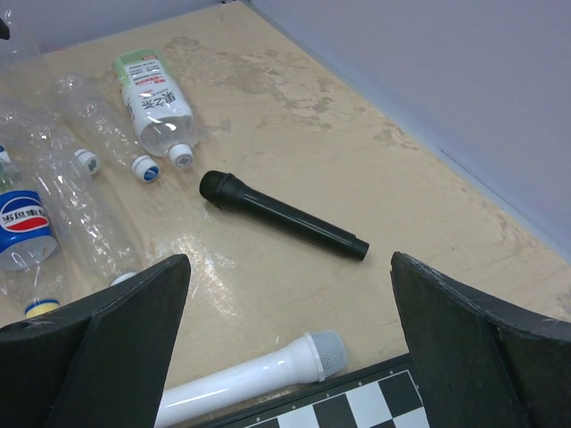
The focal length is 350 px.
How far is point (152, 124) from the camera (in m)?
0.469
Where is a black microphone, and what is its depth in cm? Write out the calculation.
Location: (223, 189)
Endpoints: (201, 179), (362, 258)
Size in the image = √((362 − 201)² + (258 − 179)²) = 179 px
Real size ≈ 23.1 cm
Distance from the camera = focal length × real size / size in the image = 350 × 23.1 / 179 = 45.2 cm
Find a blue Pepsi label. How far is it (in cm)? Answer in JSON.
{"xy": [24, 222], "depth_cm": 39.8}
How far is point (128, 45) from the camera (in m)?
0.684
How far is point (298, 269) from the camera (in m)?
0.442
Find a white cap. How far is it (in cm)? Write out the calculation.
Location: (145, 168)
Endpoints: (136, 160), (155, 178)
Size in the image = √((155 − 136)² + (178 − 160)²) = 26 px
Real size ≈ 3.5 cm
Distance from the camera = focal length × real size / size in the image = 350 × 3.5 / 26 = 47.1 cm
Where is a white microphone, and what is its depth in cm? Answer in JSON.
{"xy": [314, 357], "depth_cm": 34.2}
